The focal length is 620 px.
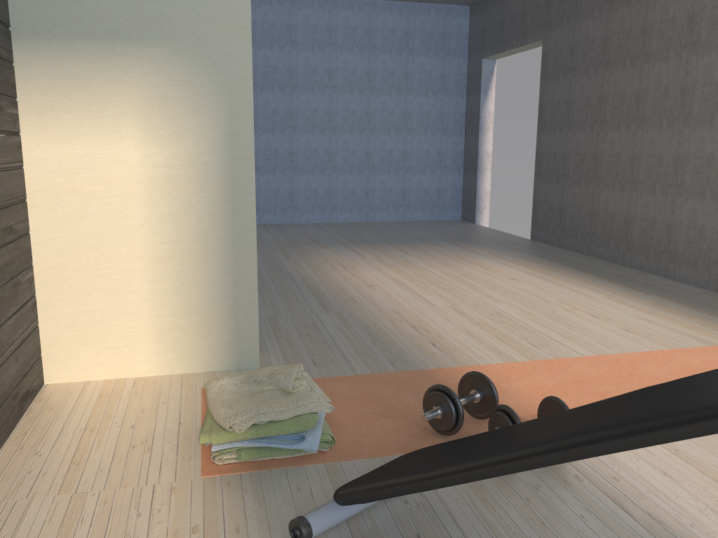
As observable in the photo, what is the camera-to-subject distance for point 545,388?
8.37 ft

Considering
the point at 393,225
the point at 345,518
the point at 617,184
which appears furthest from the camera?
the point at 393,225

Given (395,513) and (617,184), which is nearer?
(395,513)

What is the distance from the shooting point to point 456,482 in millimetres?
1237

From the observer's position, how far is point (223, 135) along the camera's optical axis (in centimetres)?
255

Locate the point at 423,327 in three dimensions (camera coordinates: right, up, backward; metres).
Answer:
(0.36, -0.32, -3.41)

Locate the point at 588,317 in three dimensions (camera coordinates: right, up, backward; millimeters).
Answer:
(1342, -285, -3635)

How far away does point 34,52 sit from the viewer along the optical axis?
2.33m

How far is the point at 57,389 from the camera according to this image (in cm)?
251

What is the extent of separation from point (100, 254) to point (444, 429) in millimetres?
1523

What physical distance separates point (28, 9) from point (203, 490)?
1.84m

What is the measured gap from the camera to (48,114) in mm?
2377

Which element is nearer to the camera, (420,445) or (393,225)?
(420,445)

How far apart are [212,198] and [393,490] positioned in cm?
160

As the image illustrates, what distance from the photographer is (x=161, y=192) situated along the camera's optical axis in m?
2.53

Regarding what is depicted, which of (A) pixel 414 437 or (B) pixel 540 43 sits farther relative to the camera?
(B) pixel 540 43

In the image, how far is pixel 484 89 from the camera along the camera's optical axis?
25.5 feet

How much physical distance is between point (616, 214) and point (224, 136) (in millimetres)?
3897

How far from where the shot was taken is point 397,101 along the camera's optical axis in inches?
315

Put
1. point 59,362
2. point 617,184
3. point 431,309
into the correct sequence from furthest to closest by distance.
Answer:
point 617,184
point 431,309
point 59,362

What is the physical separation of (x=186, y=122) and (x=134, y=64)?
0.93 ft

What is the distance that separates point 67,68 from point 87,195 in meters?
0.48

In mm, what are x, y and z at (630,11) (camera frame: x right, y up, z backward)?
(2201, 2087, -5036)
